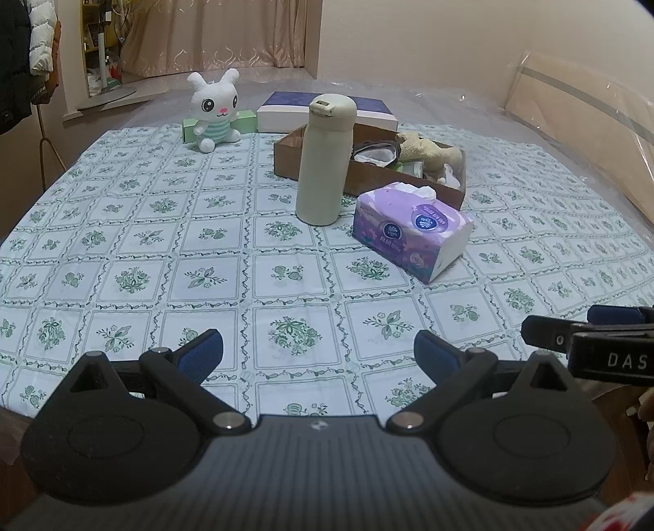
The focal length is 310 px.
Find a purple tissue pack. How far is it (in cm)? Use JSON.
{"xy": [411, 229], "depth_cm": 34.5}
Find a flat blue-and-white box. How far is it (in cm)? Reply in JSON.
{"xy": [286, 121], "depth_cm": 70.4}
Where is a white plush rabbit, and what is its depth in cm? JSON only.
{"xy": [215, 108], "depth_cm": 57.2}
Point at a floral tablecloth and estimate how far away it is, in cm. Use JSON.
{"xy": [135, 229], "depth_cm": 40.4}
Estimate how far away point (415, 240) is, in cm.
34.6
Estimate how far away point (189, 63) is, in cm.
173.0
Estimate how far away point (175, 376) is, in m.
0.076
